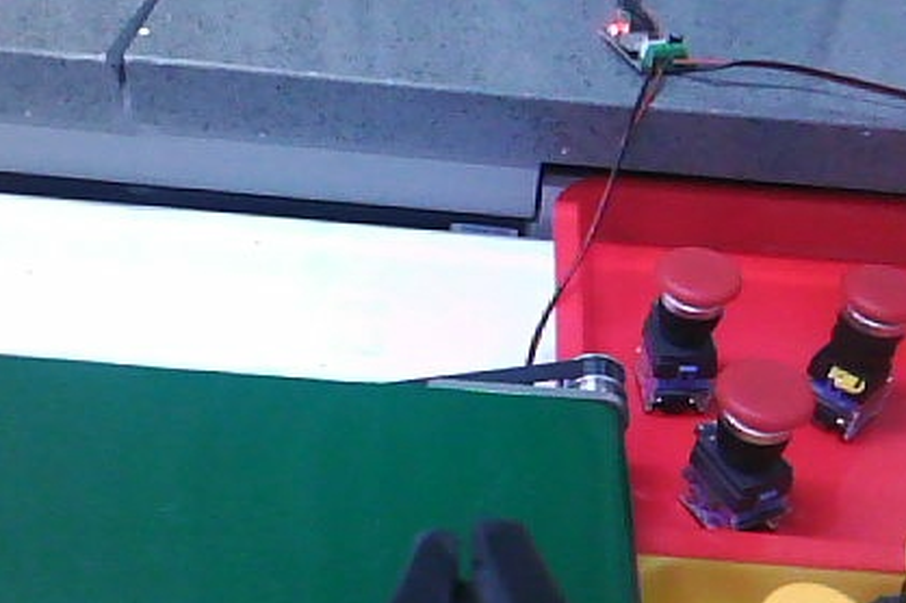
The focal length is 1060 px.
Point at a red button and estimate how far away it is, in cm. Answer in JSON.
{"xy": [761, 393], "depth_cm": 40.9}
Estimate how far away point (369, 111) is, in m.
0.550
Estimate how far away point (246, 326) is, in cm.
53.9
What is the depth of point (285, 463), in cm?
38.2
